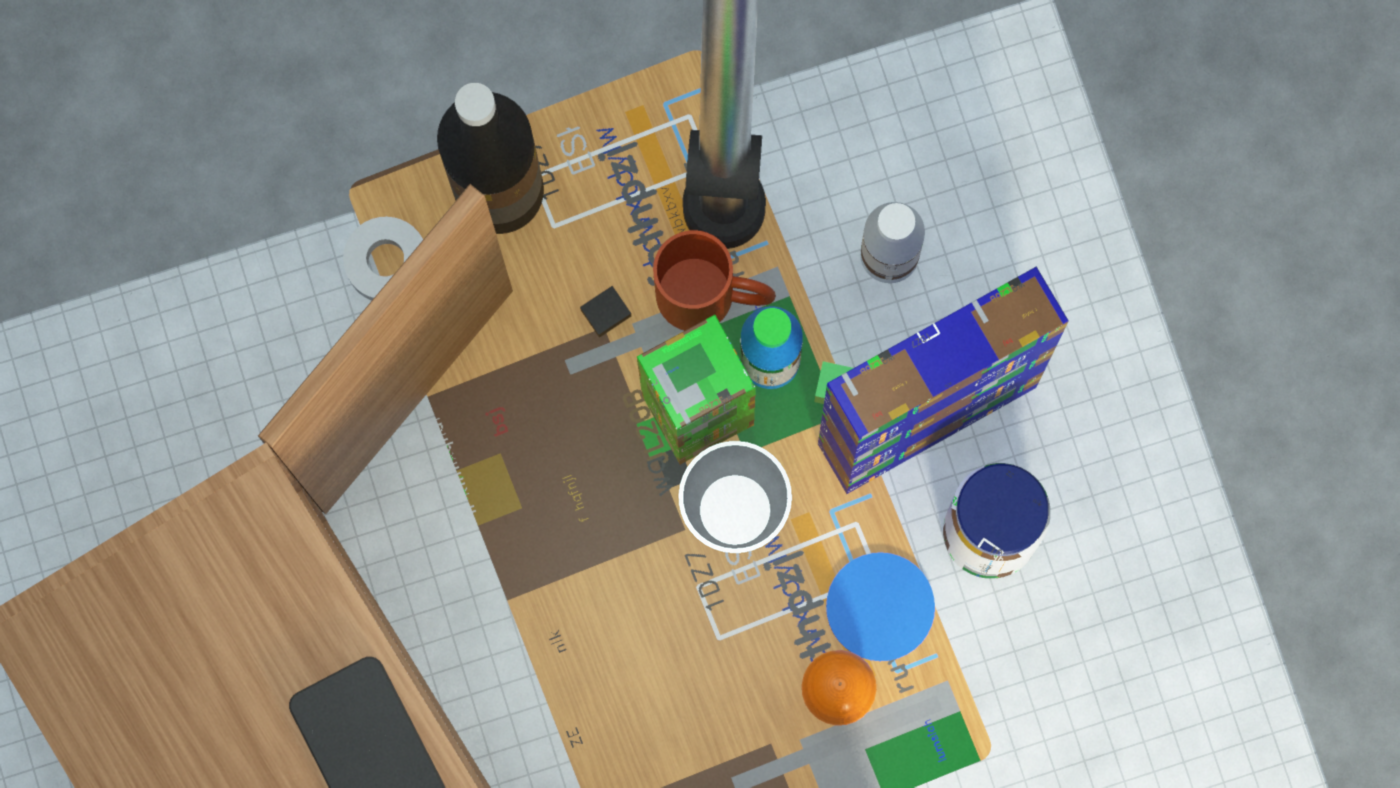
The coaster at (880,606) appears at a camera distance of 9.8ft.
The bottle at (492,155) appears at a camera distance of 9.3ft.
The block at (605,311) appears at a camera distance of 10.0ft.
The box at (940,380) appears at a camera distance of 9.0ft.
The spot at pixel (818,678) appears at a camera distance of 9.7ft.
